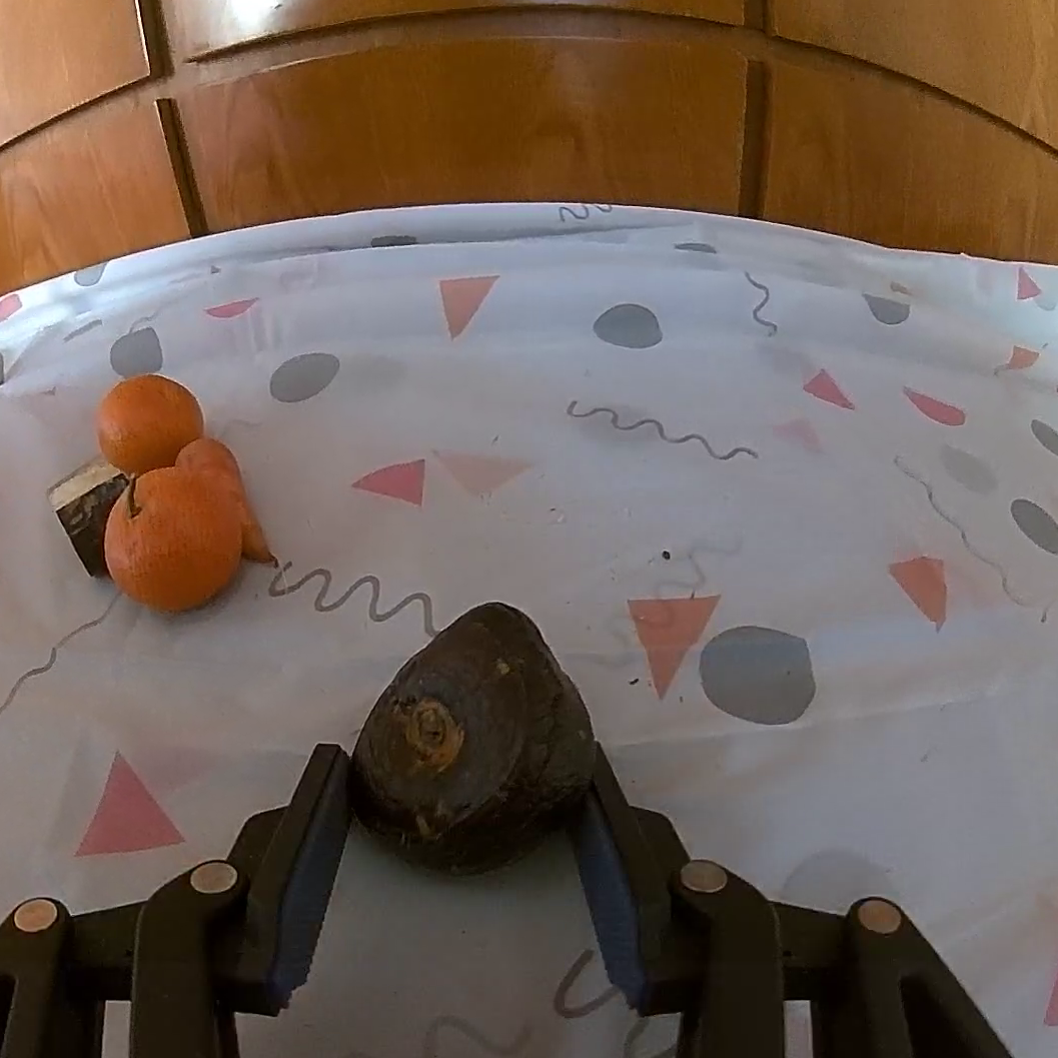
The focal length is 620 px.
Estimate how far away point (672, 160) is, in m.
0.30
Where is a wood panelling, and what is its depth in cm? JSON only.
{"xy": [469, 78], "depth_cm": 27.9}
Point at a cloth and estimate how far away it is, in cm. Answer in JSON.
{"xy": [770, 518], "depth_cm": 16.6}
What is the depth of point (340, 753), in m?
0.11
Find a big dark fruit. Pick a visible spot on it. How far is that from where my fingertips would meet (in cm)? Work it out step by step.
Where the fingertips would meet: pixel (459, 765), depth ≈ 12.9 cm
Big dark fruit: pixel (474, 744), depth ≈ 9.8 cm
Ahead = object depth - fingertip depth = 9.8 - 12.9 = -3.1 cm
Right of the fingertips ≈ 0.2 cm
Down from the fingertips ≈ -1.2 cm
Total distance = sqrt(ahead^2 + right^2 + down^2) = sqrt((-3.1)^2 + 0.2^2 + (-1.2)^2) = 3.3 cm
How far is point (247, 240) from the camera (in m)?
0.34
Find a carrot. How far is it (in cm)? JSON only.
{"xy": [229, 488], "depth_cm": 16.4}
